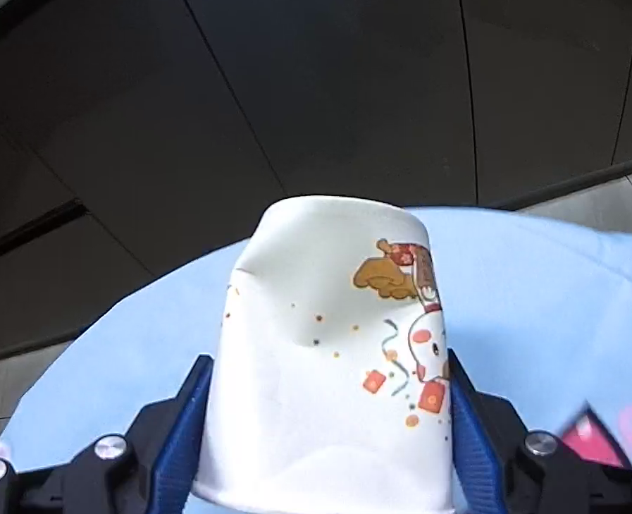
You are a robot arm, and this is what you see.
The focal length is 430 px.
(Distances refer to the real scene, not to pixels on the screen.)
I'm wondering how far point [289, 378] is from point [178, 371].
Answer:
roughly 144 mm
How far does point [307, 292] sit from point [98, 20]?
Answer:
roughly 539 mm
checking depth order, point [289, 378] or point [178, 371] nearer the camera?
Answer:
point [289, 378]
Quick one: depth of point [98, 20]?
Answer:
roughly 445 mm
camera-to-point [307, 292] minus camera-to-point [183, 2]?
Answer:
roughly -348 mm
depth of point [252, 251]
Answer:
roughly 113 mm
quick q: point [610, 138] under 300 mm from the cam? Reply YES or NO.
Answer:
NO
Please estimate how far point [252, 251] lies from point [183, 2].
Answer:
roughly 485 mm
